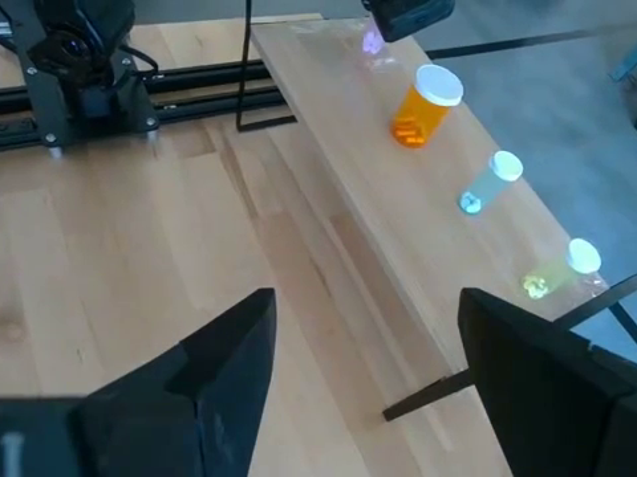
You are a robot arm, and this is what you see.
[request] If the orange bottle near (434, 94) and the yellowish bottle near (562, 270) were swept rightward together in the camera's view, which of the yellowish bottle near (562, 270) or the orange bottle near (434, 94) would be at the back, liable to be bumped from behind?
[reply] The orange bottle.
[request] Suppose the camera were aimed squarely at the orange bottle near (434, 94). Which way, left or right, should it pan to center the yellowish bottle near (562, 270)?
[reply] Right.
[request] To keep the cap near (504, 164) in the shot while discarding one half, right or left, which half goes?
[reply] Left.
